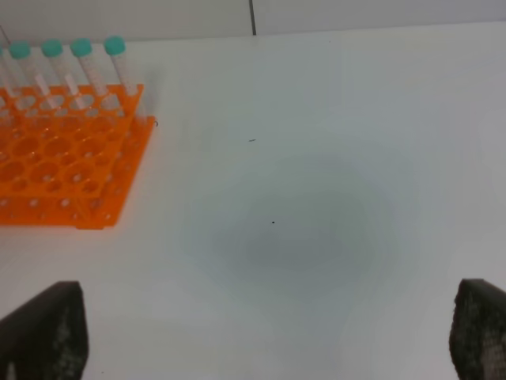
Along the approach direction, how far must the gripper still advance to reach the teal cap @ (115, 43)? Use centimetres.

Looks like 42.0 centimetres.

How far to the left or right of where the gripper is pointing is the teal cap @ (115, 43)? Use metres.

Close to 0.144 metres left.

